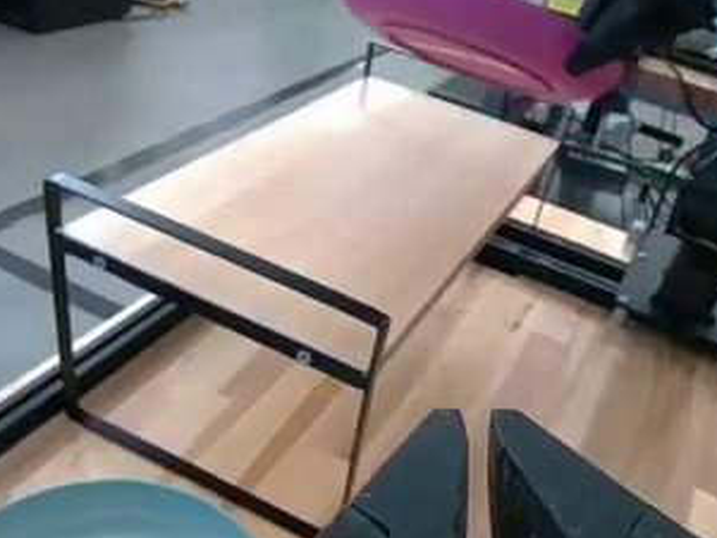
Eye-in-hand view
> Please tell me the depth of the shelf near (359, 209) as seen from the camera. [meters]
0.525m.
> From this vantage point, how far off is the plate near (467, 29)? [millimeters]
438mm.
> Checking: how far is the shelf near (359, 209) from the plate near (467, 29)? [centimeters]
14.2cm.
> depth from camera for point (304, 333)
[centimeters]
39.8cm.
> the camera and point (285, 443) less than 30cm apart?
No.
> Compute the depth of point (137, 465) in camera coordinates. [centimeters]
49.9cm.
